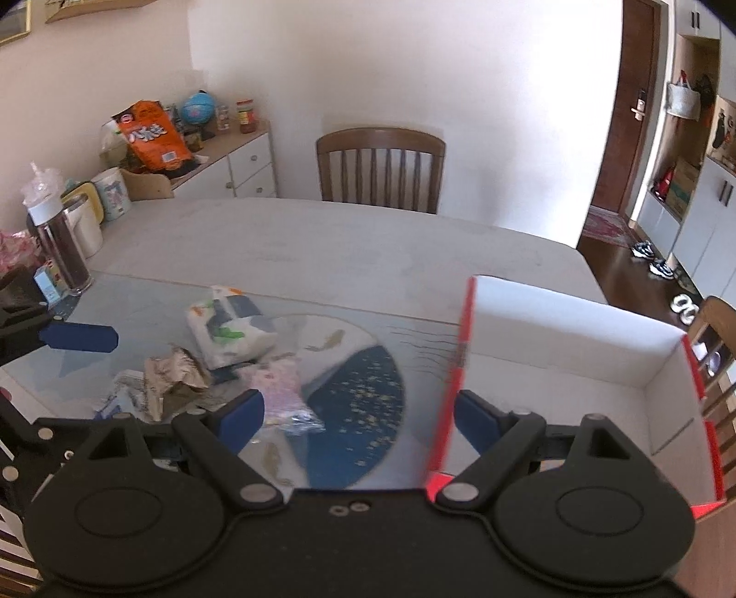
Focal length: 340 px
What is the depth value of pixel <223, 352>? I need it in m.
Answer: 0.360 meters, roughly.
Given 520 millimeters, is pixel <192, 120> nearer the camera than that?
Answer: no
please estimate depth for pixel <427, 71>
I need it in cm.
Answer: Approximately 92.1 centimeters.
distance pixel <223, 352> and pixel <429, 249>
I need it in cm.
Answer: My estimate is 36.2 centimeters.
